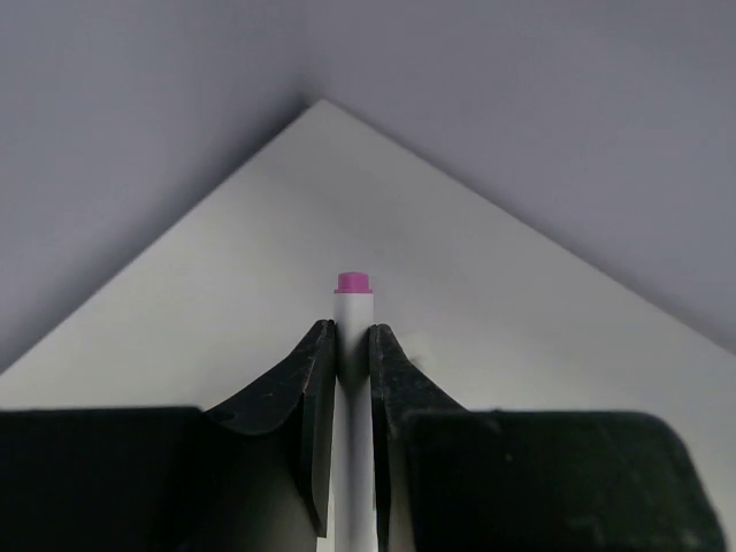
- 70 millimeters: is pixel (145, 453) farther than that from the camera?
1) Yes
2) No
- 2) No
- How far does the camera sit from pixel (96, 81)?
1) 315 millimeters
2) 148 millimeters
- 1) 315 millimeters
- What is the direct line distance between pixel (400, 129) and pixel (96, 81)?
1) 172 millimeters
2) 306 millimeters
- 2) 306 millimeters
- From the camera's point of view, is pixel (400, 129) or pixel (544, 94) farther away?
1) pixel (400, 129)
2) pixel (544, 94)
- 1) pixel (400, 129)
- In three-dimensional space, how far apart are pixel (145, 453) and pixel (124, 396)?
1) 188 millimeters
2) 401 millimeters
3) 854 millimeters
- 2) 401 millimeters
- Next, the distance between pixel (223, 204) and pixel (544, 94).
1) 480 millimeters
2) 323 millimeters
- 2) 323 millimeters
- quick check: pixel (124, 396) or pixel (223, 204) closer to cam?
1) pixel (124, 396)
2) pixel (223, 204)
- 1) pixel (124, 396)
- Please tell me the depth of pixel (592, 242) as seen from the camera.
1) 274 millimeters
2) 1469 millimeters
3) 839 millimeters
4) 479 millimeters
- 4) 479 millimeters
